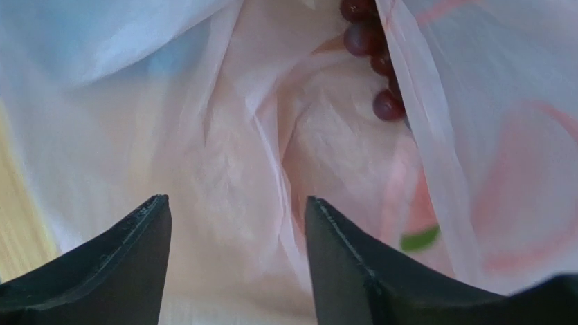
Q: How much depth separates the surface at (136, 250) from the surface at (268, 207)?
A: 0.18 m
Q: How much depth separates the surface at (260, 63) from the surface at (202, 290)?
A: 0.04 m
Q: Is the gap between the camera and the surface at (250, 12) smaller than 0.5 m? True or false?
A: True
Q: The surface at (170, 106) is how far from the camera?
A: 0.29 m
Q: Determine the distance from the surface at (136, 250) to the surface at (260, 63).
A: 0.19 m
